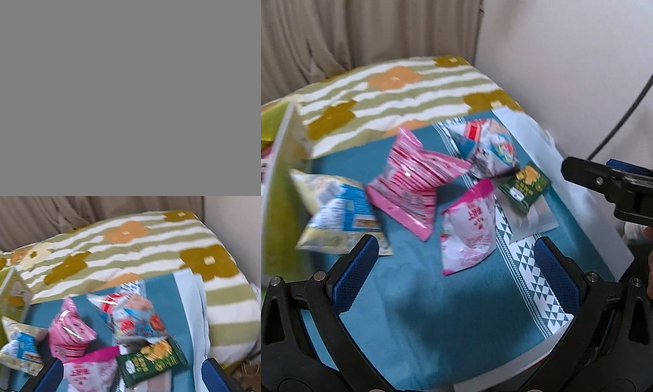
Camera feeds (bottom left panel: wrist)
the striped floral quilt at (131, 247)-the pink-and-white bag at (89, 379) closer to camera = The pink-and-white bag
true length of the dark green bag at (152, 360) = 0.09 metres
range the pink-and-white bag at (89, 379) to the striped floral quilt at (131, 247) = 0.74 metres
